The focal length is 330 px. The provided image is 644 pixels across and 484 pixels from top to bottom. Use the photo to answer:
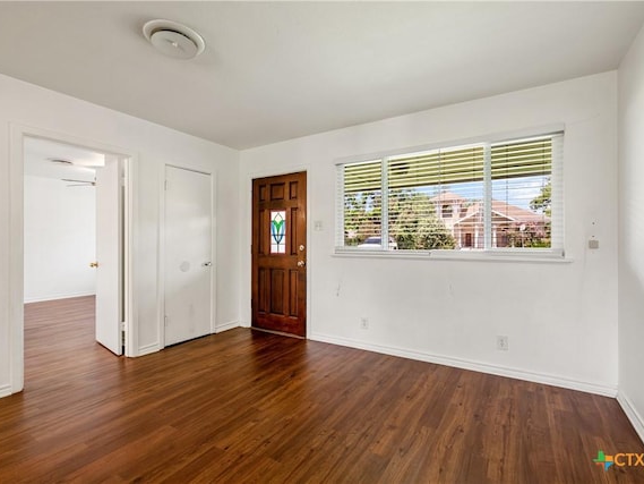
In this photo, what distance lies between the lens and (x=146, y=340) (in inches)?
142

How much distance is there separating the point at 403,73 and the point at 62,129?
2979 millimetres

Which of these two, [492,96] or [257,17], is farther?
[492,96]

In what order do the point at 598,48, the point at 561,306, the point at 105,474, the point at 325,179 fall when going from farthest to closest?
the point at 325,179, the point at 561,306, the point at 598,48, the point at 105,474

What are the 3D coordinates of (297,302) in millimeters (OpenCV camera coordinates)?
(-316, 771, 4198)

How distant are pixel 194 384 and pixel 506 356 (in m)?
2.76

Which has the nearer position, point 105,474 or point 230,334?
point 105,474

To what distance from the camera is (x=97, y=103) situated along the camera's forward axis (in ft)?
10.4

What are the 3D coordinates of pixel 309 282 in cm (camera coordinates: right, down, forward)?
(-15, 51, 408)

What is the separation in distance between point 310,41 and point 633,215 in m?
2.44

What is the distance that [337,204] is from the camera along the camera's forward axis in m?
3.91

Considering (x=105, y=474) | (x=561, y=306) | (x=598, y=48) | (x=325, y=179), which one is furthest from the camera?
(x=325, y=179)

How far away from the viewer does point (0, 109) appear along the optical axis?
102 inches

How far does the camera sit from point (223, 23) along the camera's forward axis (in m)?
1.96

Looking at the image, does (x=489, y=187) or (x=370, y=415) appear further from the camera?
(x=489, y=187)

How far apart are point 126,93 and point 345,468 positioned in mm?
3355

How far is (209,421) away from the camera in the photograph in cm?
225

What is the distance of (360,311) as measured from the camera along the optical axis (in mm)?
3710

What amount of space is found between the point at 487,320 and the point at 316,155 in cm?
261

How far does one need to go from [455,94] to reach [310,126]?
1.56 m

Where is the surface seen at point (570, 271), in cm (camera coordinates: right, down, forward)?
(204, 24, 263)

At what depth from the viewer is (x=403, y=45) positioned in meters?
2.17

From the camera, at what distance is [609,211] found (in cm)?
250
